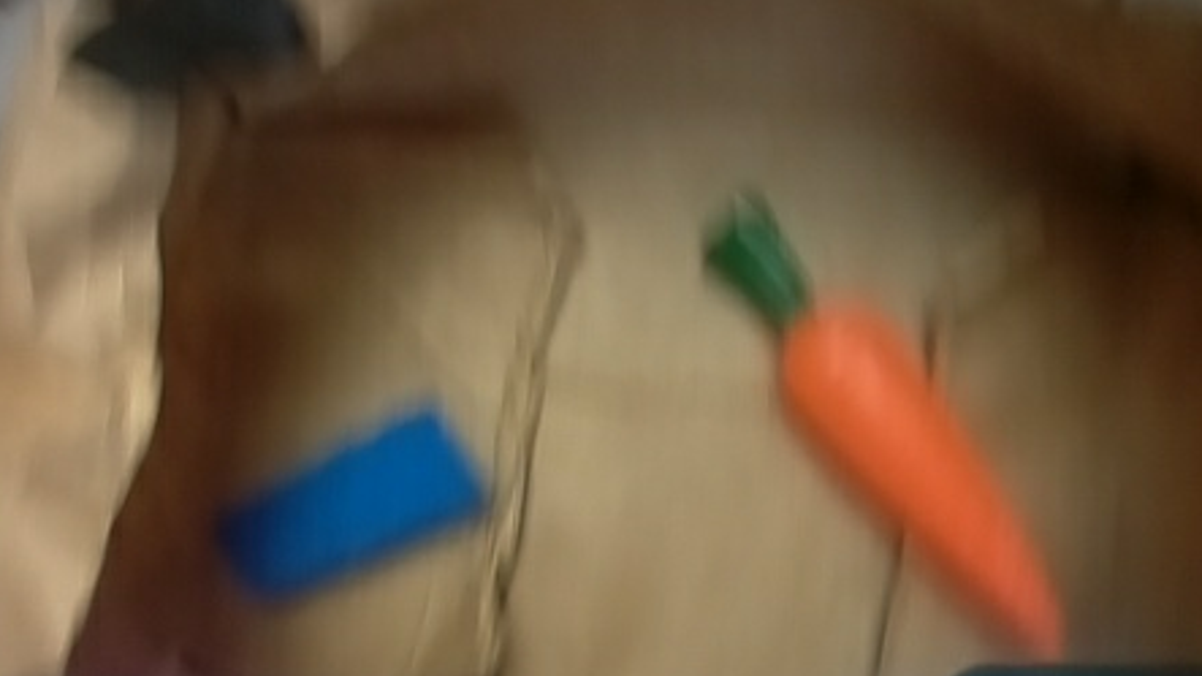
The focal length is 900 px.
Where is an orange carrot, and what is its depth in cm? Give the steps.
Pixel: (904, 457)
Edge pixels: (716, 221), (1059, 641)
Apparent span = sqrt((1059 - 716)^2 + (641 - 221)^2) = 542 px
Real span ≈ 13.7 cm
Distance from the camera = focal length * real span / apparent span = 900 * 13.7 / 542 = 22.7 cm
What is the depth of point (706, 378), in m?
0.236
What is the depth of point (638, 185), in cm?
23.7
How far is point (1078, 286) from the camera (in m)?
0.220
